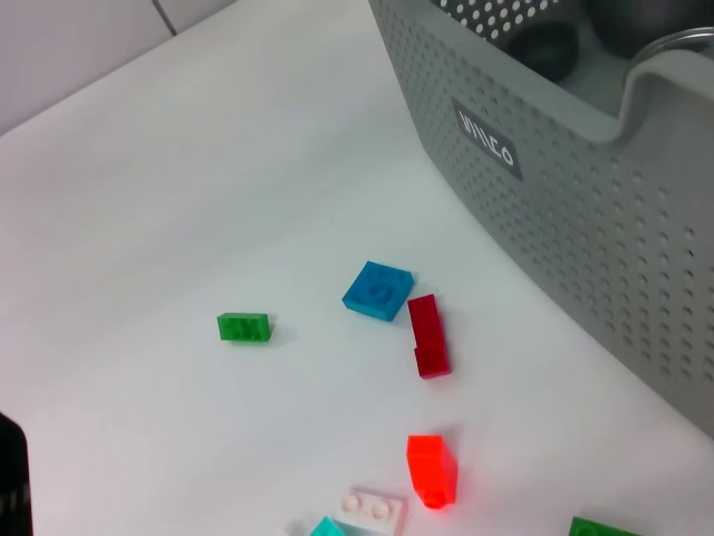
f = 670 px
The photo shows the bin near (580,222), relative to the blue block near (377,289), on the right.
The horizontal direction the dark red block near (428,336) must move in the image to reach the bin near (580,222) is right.
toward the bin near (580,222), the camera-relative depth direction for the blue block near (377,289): closer
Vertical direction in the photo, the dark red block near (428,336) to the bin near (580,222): up.
